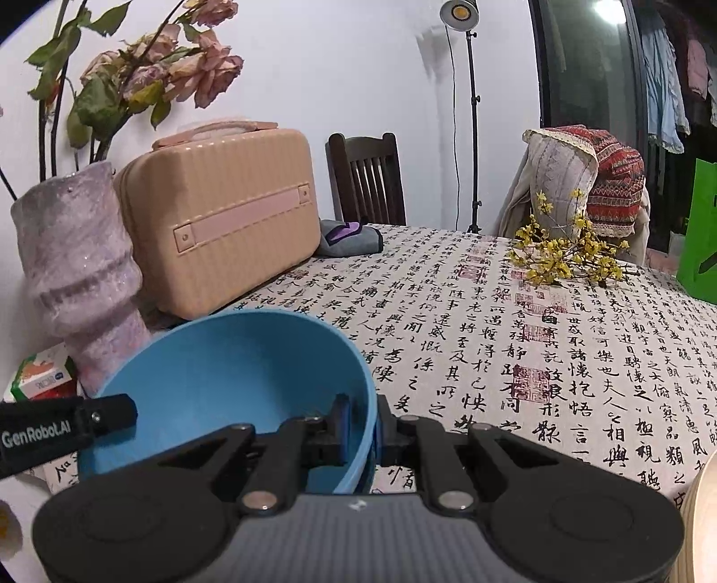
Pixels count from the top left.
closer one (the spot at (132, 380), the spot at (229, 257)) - the spot at (132, 380)
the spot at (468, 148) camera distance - 1530 mm
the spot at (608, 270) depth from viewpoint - 435 mm
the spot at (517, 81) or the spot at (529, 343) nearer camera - the spot at (529, 343)
